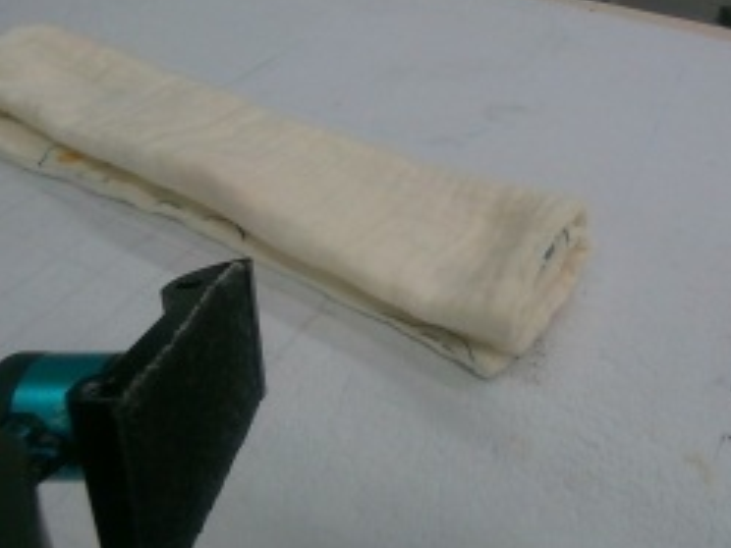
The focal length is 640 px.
(1) Does the gap between the lens and the spot at pixel [520, 304] exceed 30cm?
Solution: No
(2) Does the gap between the lens and the spot at pixel [555, 139] exceed 48cm?
Solution: No
(3) Does the gap between the lens and the spot at pixel [399, 520] exceed 30cm?
Solution: No
(4) Does the gap between the lens and the spot at pixel [364, 269] exceed 10cm?
Solution: Yes
(5) Does the gap between the lens and the spot at pixel [517, 387] exceed 48cm?
Solution: No
(6) Does the gap between the lens and the spot at pixel [25, 360] exceed 6cm?
Solution: Yes
(7) Compute the depth of the spot at pixel [473, 349] in camera coordinates. Report lengths in centimeters. Round it. Reply in plain English.
Solution: It's 20cm away.
(8) Q: distance between the spot at pixel [517, 387] and the spot at pixel [555, 139] in centimeters? Round it. Reply in plain English.
Solution: approx 15cm
